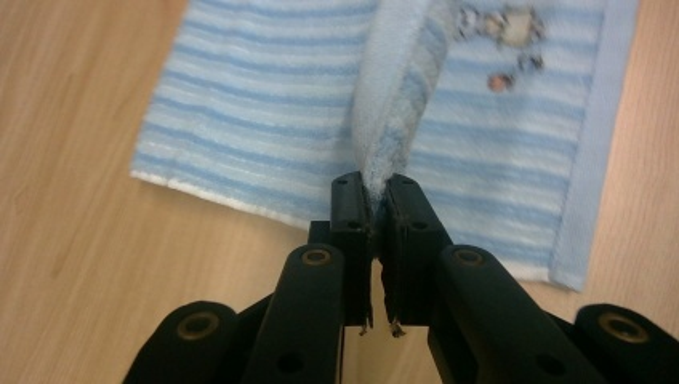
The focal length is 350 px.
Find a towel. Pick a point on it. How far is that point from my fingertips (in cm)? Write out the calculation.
Where the fingertips would meet: at (369, 215), depth ≈ 11.4 cm
Towel: at (450, 92), depth ≈ 19.0 cm
Forward = object depth − fingertip depth = 19.0 − 11.4 = 7.6 cm
Right of the fingertips ≈ 5.1 cm
Down from the fingertips ≈ -6.2 cm
Distance = √(forward² + right² + down²) = √(7.6² + 5.1² + (-6.2)²) = 11.1 cm
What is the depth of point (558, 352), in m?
0.048
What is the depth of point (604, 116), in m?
0.171
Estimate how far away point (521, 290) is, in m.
0.061
